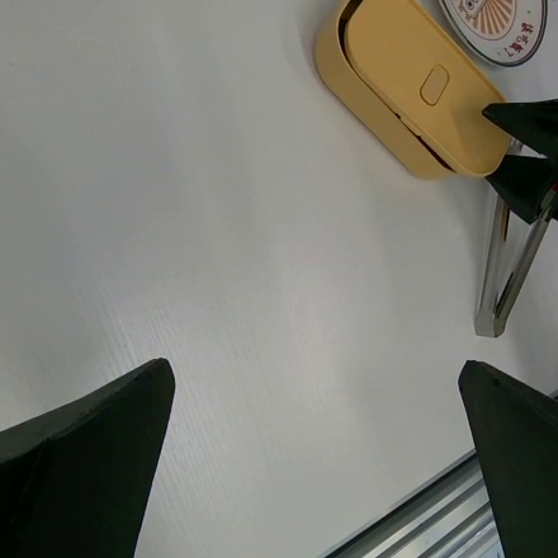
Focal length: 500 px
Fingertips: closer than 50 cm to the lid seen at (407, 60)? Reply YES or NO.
YES
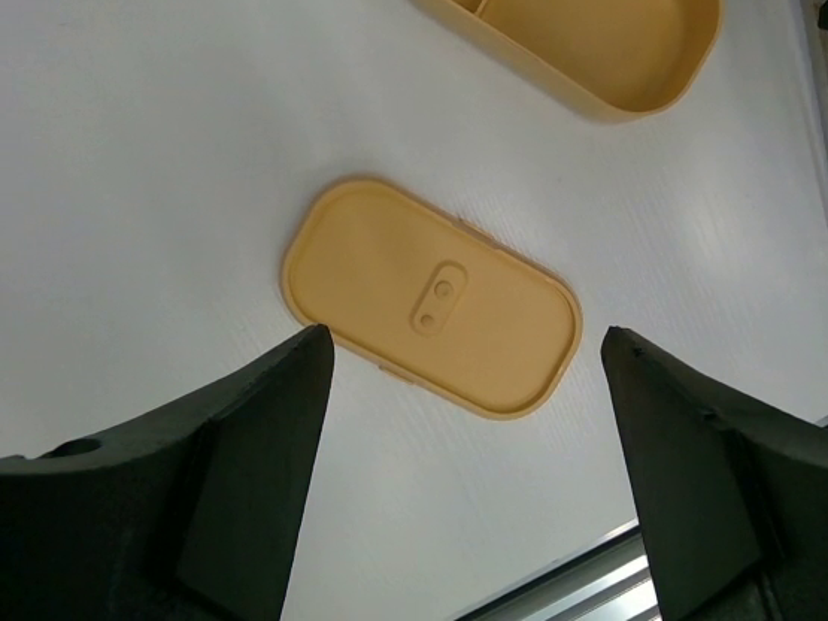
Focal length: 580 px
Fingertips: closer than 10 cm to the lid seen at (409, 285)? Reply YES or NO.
NO
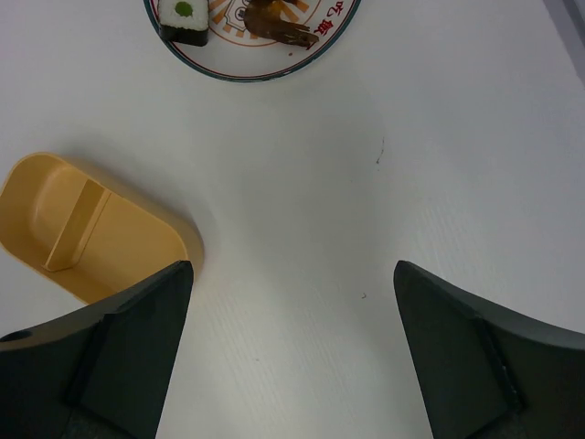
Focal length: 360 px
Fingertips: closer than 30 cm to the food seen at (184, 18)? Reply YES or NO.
YES
